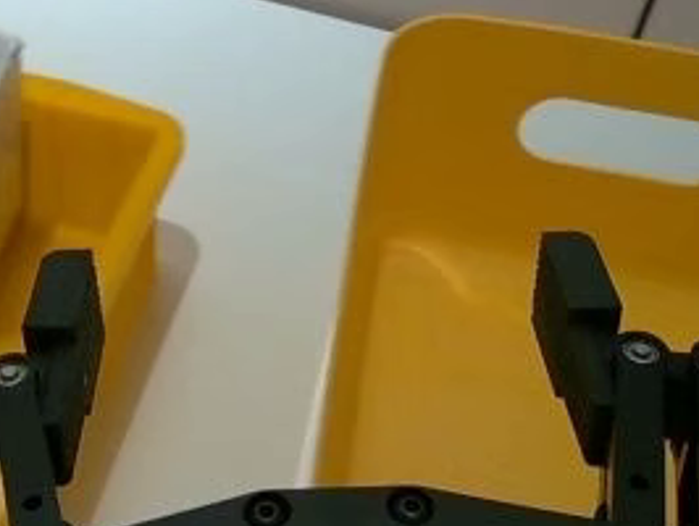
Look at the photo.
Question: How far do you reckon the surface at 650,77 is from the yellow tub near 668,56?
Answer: About 11 millimetres apart.

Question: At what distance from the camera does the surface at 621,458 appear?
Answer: Estimated at 148 millimetres.

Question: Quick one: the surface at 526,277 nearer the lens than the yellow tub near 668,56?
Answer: No.

